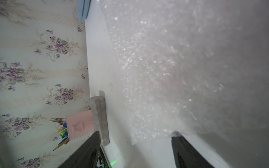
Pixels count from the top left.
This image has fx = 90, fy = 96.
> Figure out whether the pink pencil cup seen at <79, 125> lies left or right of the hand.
Left, as far as I can tell.
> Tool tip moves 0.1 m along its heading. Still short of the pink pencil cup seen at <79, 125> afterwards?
yes
